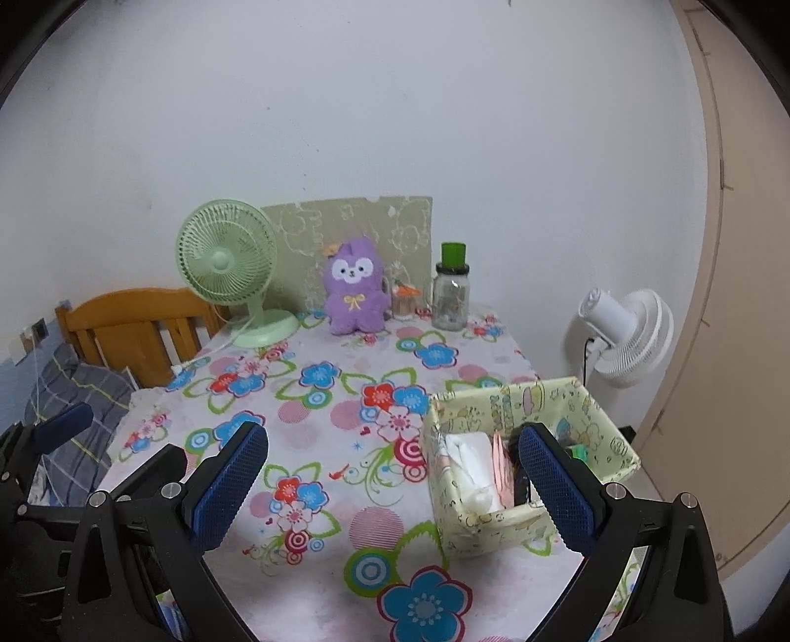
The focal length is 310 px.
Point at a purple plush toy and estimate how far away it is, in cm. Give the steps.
Pixel: (353, 292)
Edges: (325, 289), (382, 283)
Span in pixels = √((382 − 325)² + (289 − 283)²) = 57 px
True span ≈ 12.9 cm
Depth = focal length × true span / span in pixels = 310 × 12.9 / 57 = 70.2 cm
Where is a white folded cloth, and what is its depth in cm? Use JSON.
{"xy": [469, 460], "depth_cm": 24.3}
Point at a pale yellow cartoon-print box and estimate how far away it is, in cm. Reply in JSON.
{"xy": [494, 526], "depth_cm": 18.6}
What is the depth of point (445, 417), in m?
0.322
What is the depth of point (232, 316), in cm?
78.7
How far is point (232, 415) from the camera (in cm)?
43.5
